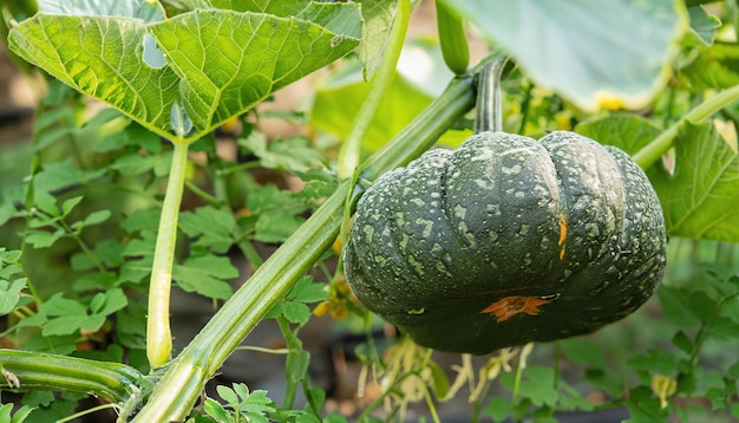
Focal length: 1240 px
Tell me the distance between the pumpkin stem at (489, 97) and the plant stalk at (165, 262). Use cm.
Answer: Estimated: 23 cm.
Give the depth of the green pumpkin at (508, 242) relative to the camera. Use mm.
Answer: The green pumpkin at (508, 242) sits about 641 mm away.
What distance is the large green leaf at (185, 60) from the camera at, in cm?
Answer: The depth is 67 cm.
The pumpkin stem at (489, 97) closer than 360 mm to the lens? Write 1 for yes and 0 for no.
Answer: 0
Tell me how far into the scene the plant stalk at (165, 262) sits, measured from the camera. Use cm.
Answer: 68 cm from the camera.
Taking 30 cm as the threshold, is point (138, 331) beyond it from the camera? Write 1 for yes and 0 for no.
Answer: 1
